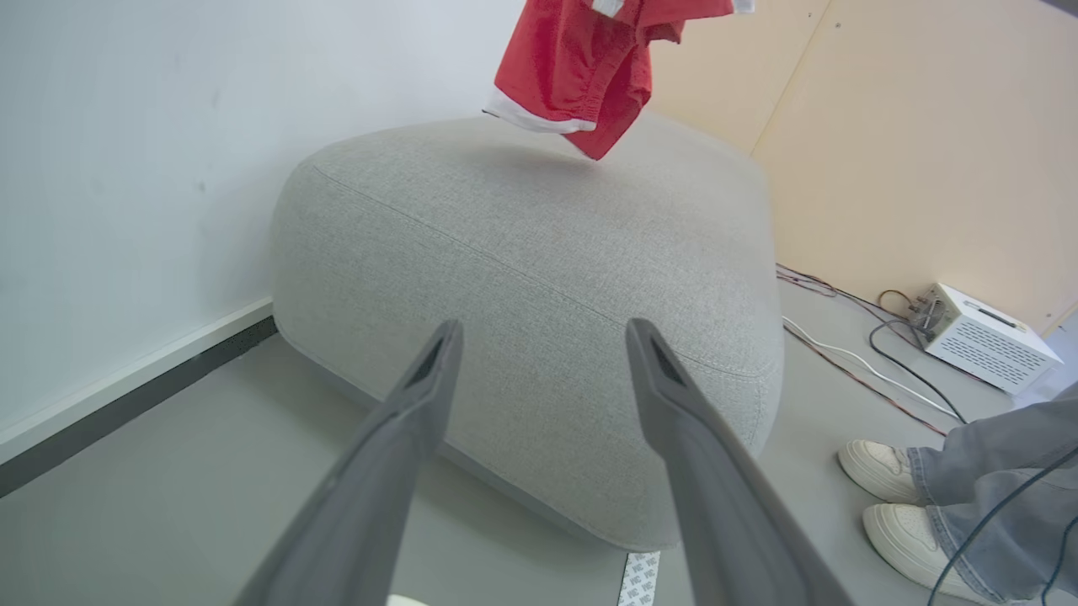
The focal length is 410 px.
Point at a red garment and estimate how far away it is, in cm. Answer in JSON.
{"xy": [580, 58], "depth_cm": 40.7}
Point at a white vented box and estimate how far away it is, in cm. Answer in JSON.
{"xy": [984, 336], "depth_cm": 106.3}
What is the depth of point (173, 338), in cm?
47.5
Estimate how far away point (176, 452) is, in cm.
44.9
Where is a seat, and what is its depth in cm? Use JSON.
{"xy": [523, 252], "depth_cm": 37.5}
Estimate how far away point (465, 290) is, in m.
0.370
